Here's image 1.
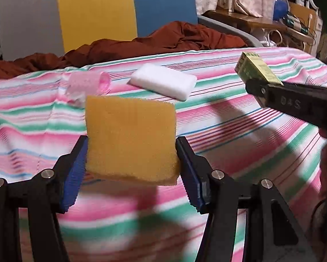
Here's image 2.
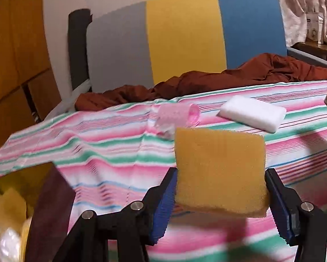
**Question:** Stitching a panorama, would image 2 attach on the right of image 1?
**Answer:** no

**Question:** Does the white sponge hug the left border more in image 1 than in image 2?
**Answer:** yes

